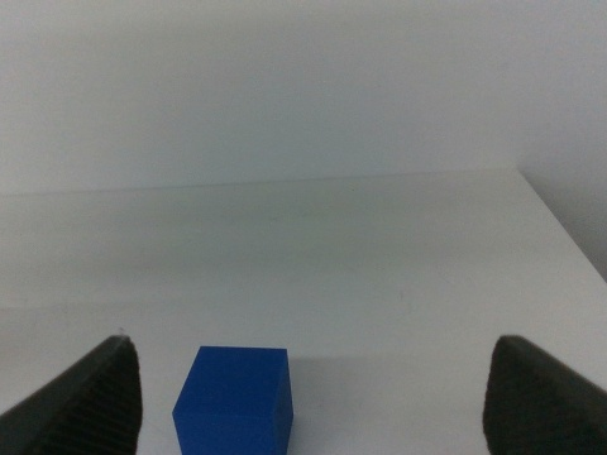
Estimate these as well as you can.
**Question:** If the end effector travels 7.8 centimetres straight along where it's pointed, does it stop short of the blue cube? Reply YES or NO.
**Answer:** YES

**Question:** Right or left: which way to slide the gripper toward the blue cube?
**Answer:** left

**Question:** Along the tool's up/down axis, how far is the blue cube from the gripper's pointing line, in cm? Positive means up.
**Answer:** -10.7

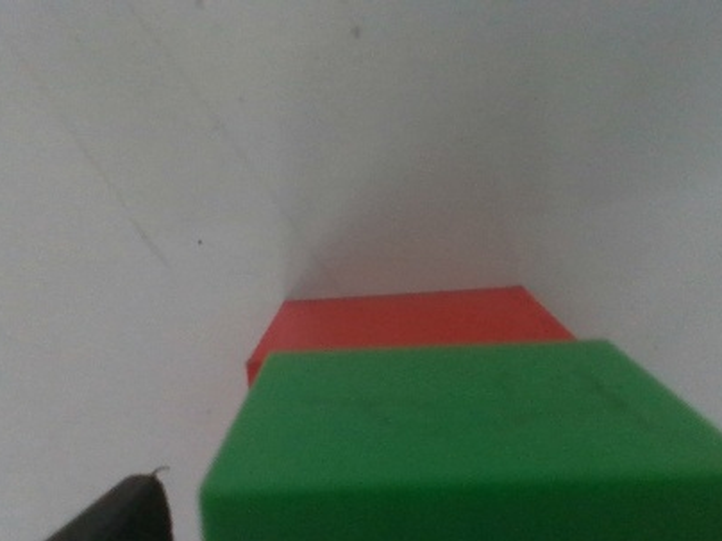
**Question:** Along the tool's up/down axis, how far is the green cube from the gripper's pointing line, in cm? Positive means up.
**Answer:** 2.7

